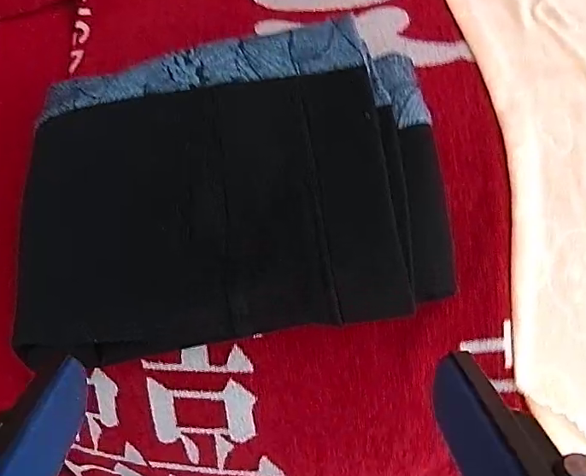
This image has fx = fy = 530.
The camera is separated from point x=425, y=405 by 34.5 cm.
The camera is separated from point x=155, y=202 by 34.2 cm.
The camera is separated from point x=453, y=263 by 32.5 cm.
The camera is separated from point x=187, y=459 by 37.3 cm.
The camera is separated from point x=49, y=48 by 47.3 cm.
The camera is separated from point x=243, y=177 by 33.4 cm.
